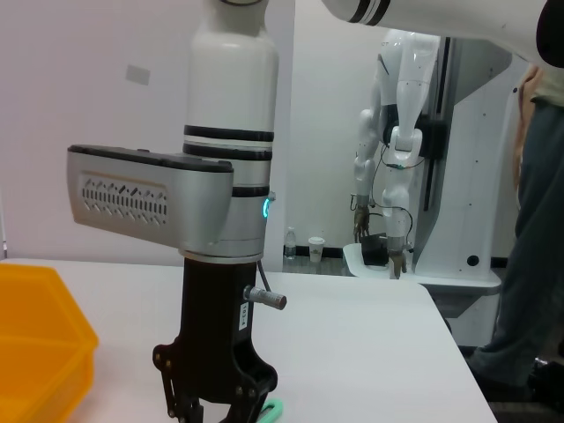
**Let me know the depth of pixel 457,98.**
188.4cm or so.

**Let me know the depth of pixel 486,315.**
200.5cm or so.

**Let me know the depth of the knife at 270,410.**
44.8cm or so.

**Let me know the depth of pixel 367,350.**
55.7cm or so.

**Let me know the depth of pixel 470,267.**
202.4cm or so.

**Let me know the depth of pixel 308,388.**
48.9cm or so.

